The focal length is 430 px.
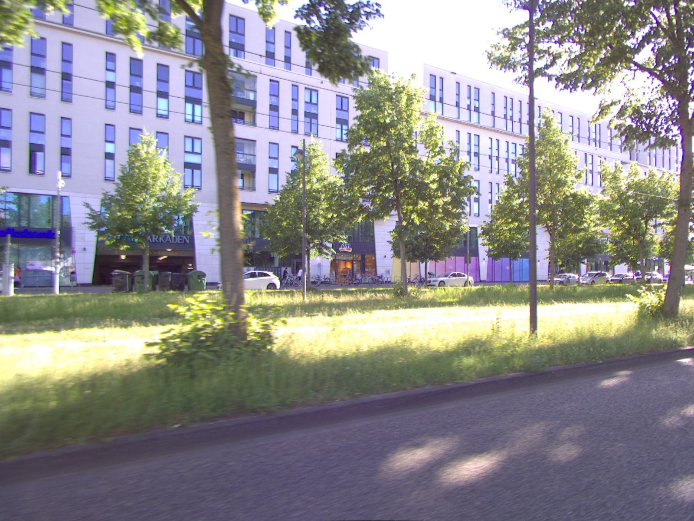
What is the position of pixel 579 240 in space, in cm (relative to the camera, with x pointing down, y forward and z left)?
(-201, 4301, -2428)

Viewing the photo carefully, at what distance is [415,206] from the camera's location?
20.5 m

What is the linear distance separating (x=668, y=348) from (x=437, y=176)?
11.9 metres

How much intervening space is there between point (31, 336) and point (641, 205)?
104 feet

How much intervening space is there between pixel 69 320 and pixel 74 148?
99.6 feet

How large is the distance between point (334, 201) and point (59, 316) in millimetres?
11184

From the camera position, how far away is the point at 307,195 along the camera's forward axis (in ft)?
98.5

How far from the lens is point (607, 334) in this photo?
6.88 metres

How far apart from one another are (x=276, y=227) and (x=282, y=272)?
1277 centimetres

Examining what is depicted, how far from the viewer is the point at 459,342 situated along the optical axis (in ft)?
21.8

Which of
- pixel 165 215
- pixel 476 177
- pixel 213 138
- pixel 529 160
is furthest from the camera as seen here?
pixel 476 177

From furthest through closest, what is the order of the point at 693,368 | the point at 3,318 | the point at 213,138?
1. the point at 3,318
2. the point at 693,368
3. the point at 213,138

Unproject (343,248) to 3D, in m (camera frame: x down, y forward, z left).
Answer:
(-1.25, 46.00, 0.32)

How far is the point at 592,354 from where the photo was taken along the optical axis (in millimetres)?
6213

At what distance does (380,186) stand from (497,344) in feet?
46.0

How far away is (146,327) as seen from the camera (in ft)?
31.4

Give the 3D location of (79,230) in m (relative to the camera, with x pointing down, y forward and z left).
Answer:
(-2.27, 35.62, 21.16)

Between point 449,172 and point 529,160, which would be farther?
point 449,172

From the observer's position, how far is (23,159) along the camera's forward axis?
3413cm

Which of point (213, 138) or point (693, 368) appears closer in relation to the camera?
point (213, 138)

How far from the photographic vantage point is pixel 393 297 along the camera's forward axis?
18253 mm

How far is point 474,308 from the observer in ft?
44.7

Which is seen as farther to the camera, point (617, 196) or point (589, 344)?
point (617, 196)
